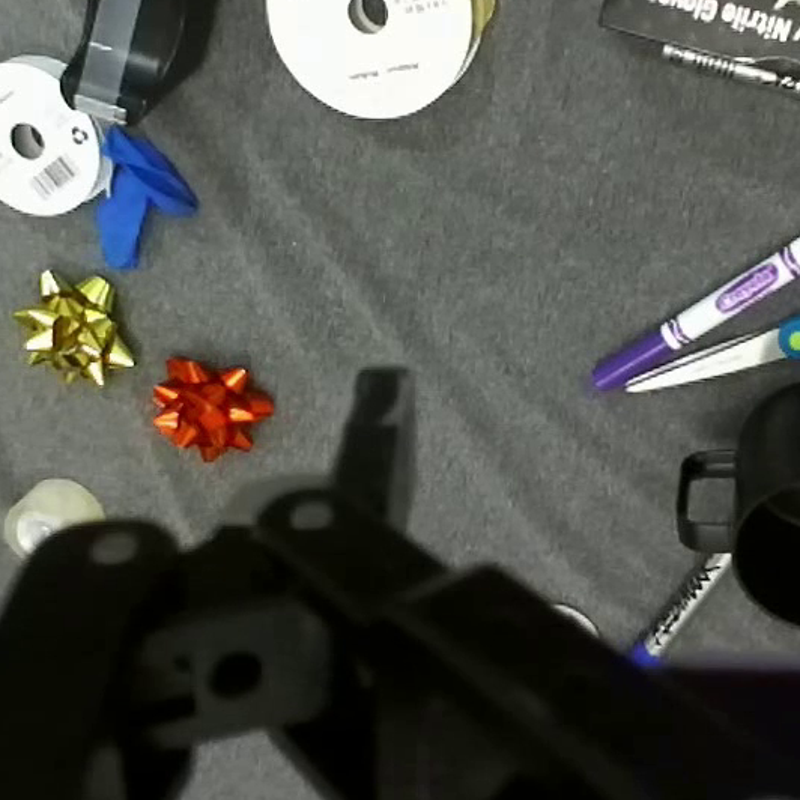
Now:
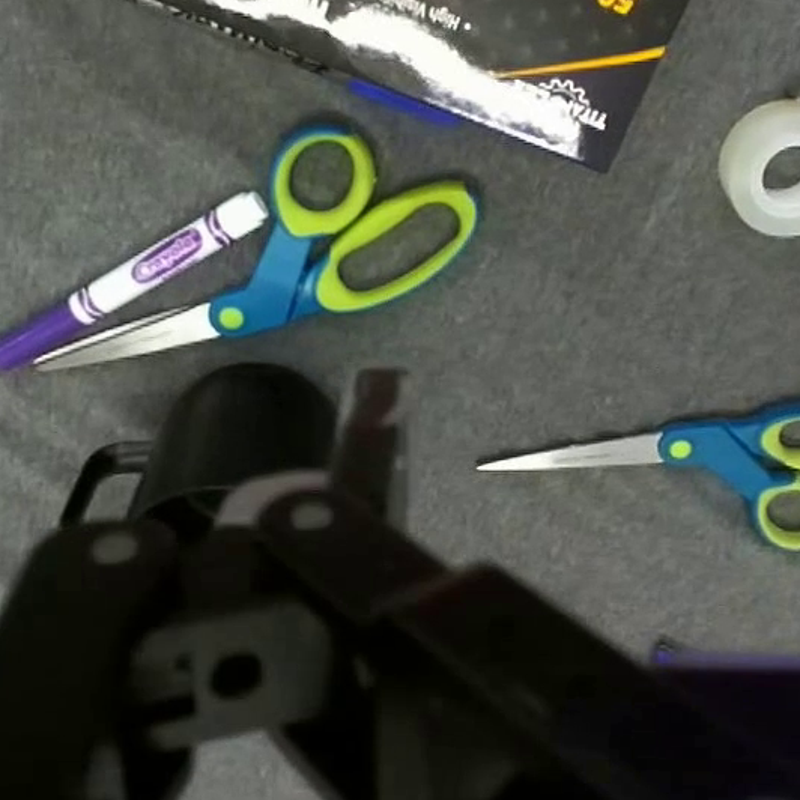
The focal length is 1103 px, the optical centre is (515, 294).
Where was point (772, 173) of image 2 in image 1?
out of view
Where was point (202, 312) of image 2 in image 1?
[772, 336]
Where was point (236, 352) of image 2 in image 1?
[799, 372]
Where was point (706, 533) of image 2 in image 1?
out of view
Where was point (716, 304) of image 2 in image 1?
out of view
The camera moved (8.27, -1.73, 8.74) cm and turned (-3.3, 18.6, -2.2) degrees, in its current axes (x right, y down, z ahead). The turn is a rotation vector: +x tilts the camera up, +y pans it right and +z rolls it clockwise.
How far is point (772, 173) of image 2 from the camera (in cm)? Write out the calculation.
Same point in image 1: out of view, so can't triangulate
Depth ≈ 47.5 cm
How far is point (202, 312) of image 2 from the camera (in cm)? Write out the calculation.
Same point in image 1: (772, 336)
Lens distortion: small
With the camera's turn undone = (772, 336) rotated by (3.3, -18.6, 2.2) degrees = (409, 274)
Parallax in x = 409 - 202 = 207 px
Pixels from centre = 409 - 515 = -106 px
Depth = (focal length * move right - pixels from centre * move ahead) / parallax = (1103 * 8.27 - (-106) * 8.74) / 207 = (9121.81 - (-926.44)) / 207 = 10048.25 / 207 = 48.5 cm
